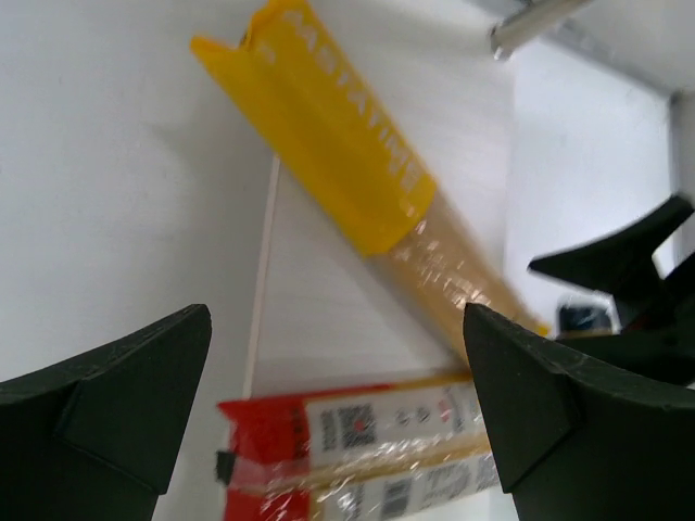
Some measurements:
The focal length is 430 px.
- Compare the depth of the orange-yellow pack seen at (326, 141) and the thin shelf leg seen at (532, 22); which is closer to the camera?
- The orange-yellow pack
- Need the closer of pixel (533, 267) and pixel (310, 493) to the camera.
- Pixel (310, 493)
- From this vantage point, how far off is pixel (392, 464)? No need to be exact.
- 25 centimetres
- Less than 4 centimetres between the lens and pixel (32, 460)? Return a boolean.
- False
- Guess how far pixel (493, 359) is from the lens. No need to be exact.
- 12 centimetres
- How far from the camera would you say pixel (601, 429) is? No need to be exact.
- 7 centimetres
